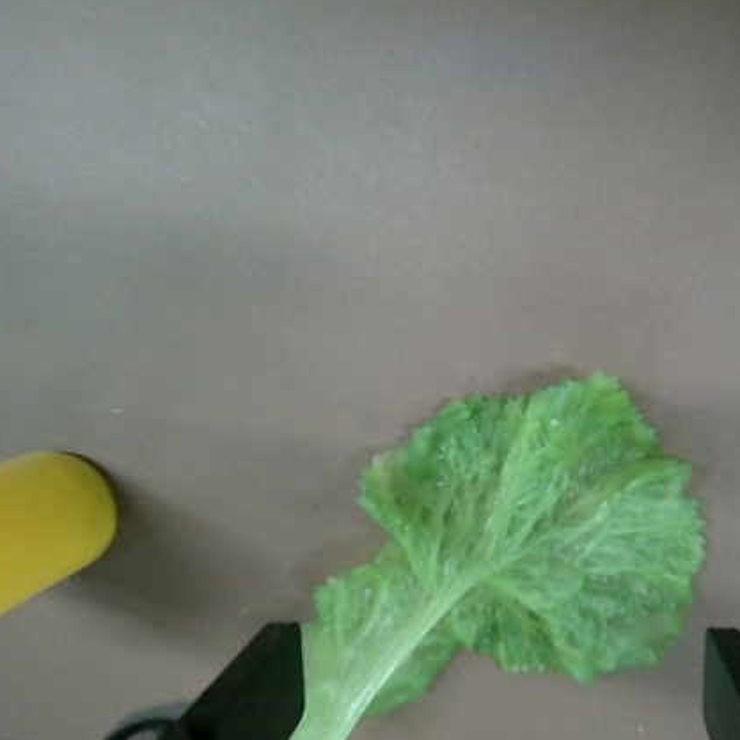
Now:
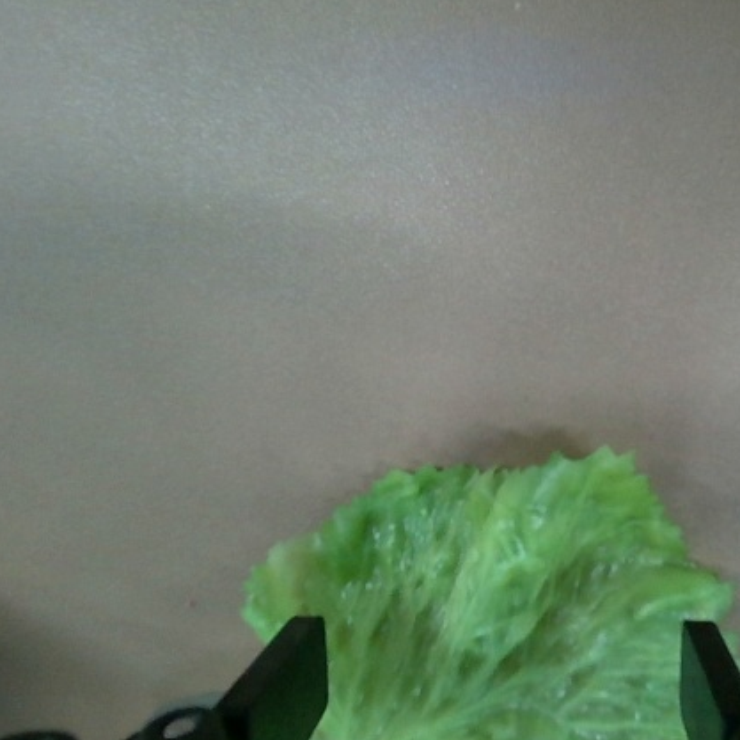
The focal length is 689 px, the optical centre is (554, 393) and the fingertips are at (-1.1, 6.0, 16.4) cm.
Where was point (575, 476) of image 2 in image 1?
[579, 393]
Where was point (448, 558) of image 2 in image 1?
[494, 460]
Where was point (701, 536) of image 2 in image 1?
[670, 436]
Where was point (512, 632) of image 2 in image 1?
[542, 501]
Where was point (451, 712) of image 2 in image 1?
[503, 560]
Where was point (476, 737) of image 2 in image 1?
[521, 576]
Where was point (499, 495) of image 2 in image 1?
[528, 410]
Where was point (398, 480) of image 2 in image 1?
[456, 408]
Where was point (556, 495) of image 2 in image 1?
[567, 405]
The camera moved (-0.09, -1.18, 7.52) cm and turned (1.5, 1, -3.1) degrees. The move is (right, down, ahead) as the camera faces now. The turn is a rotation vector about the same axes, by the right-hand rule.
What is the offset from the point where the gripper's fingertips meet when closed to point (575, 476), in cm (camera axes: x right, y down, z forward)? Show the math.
Match in image 1: (579, 393)
Lens distortion: small
Without the rotation = (579, 393) rotated by (-1.5, -1, 3.1) degrees = (566, 412)
Disparity in y = 412 - 476 = -64 px
Pixels from centre = 412 - 393 = 19 px
Depth = (focal length * move down - pixels from centre * move ahead) / disparity = (689 * (-1.18) - 19 * 7.52) / (-64) = (-813.02 - 142.88) / (-64) = -955.9 / (-64) = 14.9 cm
Right of the camera = (x - centre x) * depth / focal length = (575 - 554) * 14.9 / 689 = 0.5 cm
Down from the camera = (y - centre y) * depth / focal length = (476 - 393) * 14.9 / 689 = 1.8 cm
Offset = (right, down, depth) - fingertips = (0.5, 1.8, 14.9) - (-1.1, 6.0, 16.4) = (1.6, -4.2, -1.5) cm
Between the fingers? no
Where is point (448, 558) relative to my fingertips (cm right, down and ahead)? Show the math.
Match in image 1: (494, 460)
Lens distortion: small
Without the rotation = (494, 460) rotated by (-1.5, -1, 3.1) degrees = (478, 475)
Disparity in y = 475 - 558 = -83 px
Pixels from centre = 475 - 393 = 82 px
Depth = (focal length * move down - pixels from centre * move ahead) / disparity = (689 * (-1.18) - 82 * 7.52) / (-83) = (-813.02 - 616.64) / (-83) = -1429.66 / (-83) = 17.2 cm
Right of the camera = (x - centre x) * depth / focal length = (448 - 554) * 17.2 / 689 = -2.6 cm
Down from the camera = (y - centre y) * depth / focal length = (558 - 393) * 17.2 / 689 = 4.1 cm
Offset = (right, down, depth) - fingertips = (-2.6, 4.1, 17.2) - (-1.1, 6.0, 16.4) = (-1.5, -1.9, 0.8) cm
Between the fingers? maybe
